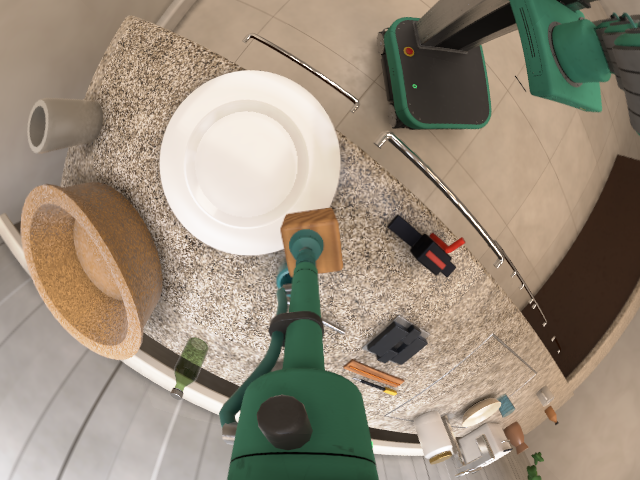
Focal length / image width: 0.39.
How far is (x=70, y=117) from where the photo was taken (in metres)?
0.22

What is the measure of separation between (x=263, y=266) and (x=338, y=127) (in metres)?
0.97

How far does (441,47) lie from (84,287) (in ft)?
4.97

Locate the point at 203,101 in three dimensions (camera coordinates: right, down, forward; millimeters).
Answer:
(-178, -212, 309)

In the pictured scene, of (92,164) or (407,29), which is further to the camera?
(407,29)

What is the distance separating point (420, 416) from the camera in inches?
27.28

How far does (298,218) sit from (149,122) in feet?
1.12

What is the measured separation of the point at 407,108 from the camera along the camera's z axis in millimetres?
895

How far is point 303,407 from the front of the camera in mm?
47

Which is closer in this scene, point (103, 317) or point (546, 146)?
point (103, 317)

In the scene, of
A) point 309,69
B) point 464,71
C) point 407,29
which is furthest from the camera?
point 464,71

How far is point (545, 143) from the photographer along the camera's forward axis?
45.62 inches

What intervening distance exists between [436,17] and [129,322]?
4.091ft

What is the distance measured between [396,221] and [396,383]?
1.542 ft

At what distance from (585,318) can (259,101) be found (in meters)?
2.47

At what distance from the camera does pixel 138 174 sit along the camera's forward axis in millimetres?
360

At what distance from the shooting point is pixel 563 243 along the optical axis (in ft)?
4.87

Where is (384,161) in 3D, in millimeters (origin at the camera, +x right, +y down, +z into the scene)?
(341, -415, 1235)

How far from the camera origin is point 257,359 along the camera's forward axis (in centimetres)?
53.7

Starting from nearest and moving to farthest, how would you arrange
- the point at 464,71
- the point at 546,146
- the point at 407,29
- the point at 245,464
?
the point at 245,464 < the point at 407,29 < the point at 464,71 < the point at 546,146

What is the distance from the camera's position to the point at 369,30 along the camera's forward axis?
0.95 m

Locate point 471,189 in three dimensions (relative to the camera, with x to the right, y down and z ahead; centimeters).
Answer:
(92.7, -30.9, 129.8)

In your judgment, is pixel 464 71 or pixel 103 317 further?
pixel 464 71
